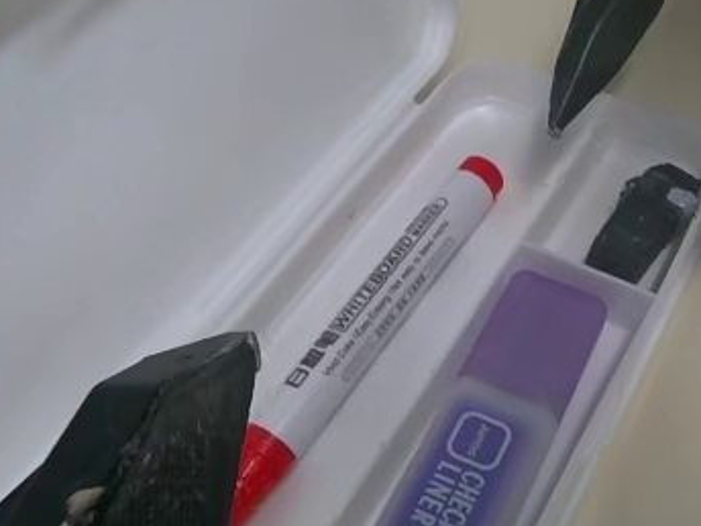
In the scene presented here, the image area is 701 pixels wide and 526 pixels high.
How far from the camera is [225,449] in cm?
9.3

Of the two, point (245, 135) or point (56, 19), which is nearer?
point (56, 19)

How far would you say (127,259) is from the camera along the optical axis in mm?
179

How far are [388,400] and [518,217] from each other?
0.065 metres

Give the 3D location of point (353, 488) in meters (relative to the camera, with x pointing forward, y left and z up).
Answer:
(0.178, -0.001, -0.049)

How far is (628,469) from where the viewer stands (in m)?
0.176

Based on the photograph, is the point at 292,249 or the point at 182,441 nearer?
the point at 182,441

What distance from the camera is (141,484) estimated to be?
0.071 m

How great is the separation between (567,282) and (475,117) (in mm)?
68

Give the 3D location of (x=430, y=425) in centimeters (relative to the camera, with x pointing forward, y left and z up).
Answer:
(18.2, -1.9, -3.7)

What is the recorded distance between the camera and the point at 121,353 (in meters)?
0.183

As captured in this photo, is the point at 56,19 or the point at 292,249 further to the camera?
the point at 292,249

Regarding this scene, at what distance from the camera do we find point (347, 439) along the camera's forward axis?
18.4 centimetres

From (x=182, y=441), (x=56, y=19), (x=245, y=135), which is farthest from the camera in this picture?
(x=245, y=135)

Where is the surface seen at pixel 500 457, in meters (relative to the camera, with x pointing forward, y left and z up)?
(0.170, -0.032, -0.042)

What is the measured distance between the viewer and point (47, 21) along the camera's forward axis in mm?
156

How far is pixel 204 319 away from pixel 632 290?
10.4cm

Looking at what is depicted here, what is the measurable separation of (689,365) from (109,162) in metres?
0.140

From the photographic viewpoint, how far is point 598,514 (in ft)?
0.562

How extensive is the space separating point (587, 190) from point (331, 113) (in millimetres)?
73

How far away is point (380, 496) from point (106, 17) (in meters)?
0.112

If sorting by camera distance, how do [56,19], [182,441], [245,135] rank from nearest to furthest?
[182,441] < [56,19] < [245,135]

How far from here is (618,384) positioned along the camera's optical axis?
18.6 centimetres
